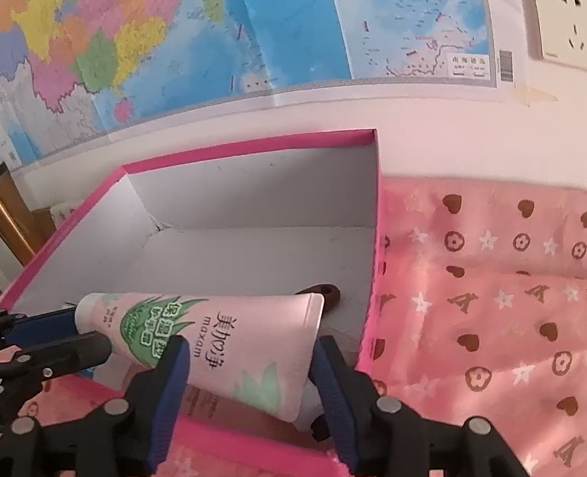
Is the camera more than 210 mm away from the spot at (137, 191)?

yes

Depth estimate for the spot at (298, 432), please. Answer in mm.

Along the camera's viewing axis, the spot at (298, 432) is 188 mm out.

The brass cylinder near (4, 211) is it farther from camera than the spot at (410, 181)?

yes

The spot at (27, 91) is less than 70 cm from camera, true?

yes

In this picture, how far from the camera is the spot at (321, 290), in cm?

The range from the camera to the spot at (321, 290) is 26.0 cm.

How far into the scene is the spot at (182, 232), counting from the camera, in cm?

The spot at (182, 232) is at a depth of 38.9 cm.

